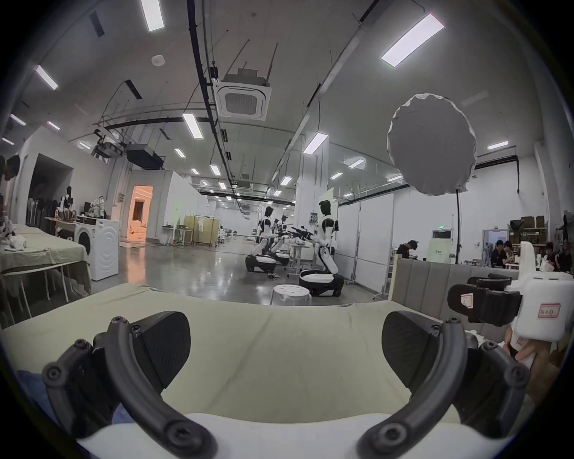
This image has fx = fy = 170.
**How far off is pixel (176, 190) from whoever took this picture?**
6.04 meters

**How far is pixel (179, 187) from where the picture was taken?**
6.20 meters

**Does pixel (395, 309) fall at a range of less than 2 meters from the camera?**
Yes

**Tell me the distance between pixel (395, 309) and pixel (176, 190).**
7.74 meters

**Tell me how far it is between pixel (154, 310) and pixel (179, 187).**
7.21 meters

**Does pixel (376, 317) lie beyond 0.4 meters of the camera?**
Yes

